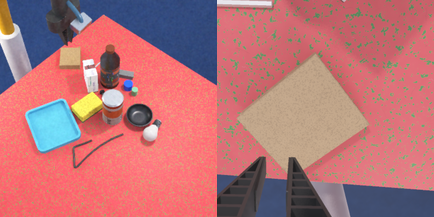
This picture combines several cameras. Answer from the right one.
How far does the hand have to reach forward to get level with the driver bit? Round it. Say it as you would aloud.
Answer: two inches
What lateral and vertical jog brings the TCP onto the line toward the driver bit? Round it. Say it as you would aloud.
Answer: left by one inch / up by five inches
